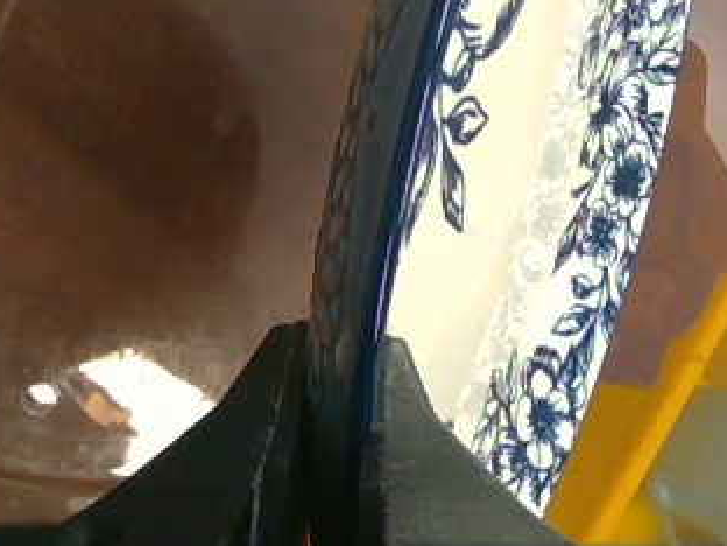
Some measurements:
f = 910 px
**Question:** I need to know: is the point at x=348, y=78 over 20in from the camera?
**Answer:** Nope.

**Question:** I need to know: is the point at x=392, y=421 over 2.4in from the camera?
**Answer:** Yep.

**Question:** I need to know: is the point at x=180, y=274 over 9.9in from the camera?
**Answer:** Yep.

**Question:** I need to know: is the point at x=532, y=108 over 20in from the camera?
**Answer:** Nope.

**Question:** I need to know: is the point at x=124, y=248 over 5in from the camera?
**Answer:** Yep.

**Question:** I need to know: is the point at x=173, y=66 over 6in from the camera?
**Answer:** Yep.

